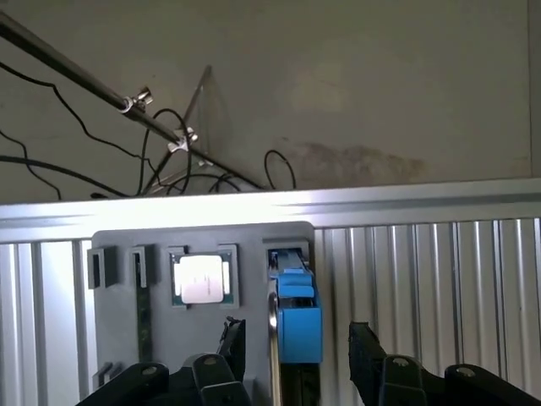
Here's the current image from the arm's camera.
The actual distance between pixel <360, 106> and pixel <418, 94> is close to 0.21 m.
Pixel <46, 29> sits 1.20 m from the camera.
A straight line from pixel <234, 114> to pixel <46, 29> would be 0.76 m long.
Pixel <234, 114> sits 1.17 m from the camera.
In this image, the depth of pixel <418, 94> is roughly 1.17 m.
